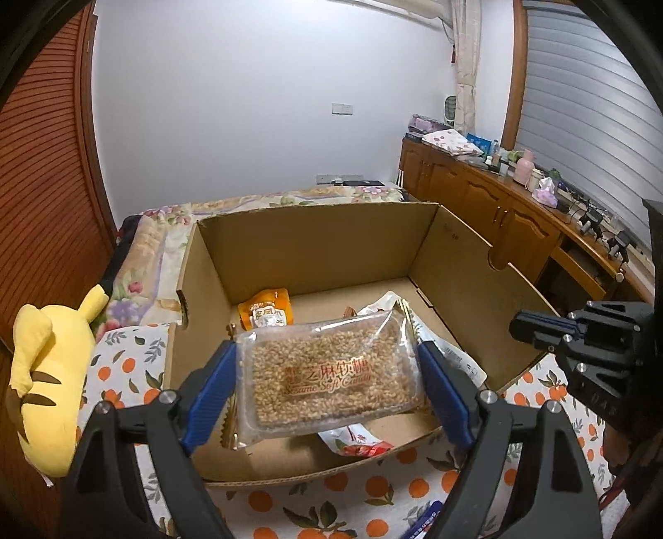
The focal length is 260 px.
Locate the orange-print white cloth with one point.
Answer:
[365, 501]

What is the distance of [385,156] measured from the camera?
6.762ft

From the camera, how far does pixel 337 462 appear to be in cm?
17.8

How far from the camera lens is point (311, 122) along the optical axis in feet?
5.566

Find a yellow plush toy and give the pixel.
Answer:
(45,373)

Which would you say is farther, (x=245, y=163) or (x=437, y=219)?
(x=245, y=163)

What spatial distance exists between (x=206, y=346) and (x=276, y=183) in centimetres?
196.0

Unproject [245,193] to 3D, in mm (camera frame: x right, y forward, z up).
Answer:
(-681, 1909, 665)

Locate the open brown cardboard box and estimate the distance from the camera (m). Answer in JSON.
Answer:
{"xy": [314, 248], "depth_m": 0.302}

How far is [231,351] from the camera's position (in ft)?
0.333

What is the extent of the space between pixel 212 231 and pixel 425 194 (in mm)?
1980

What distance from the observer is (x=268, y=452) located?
181mm

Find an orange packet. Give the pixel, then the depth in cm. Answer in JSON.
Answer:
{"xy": [267, 312], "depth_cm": 28.1}

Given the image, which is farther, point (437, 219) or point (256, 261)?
point (437, 219)

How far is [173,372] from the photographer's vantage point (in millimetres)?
115

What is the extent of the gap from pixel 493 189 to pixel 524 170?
310mm

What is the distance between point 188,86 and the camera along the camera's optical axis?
3.918 ft

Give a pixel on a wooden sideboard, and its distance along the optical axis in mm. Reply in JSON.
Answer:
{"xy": [497, 211], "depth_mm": 1238}

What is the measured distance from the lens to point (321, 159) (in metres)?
1.930

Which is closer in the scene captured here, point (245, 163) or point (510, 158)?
point (510, 158)

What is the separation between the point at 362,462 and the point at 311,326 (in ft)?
0.230

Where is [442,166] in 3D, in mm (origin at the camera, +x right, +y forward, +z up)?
(832, 1617, 802)
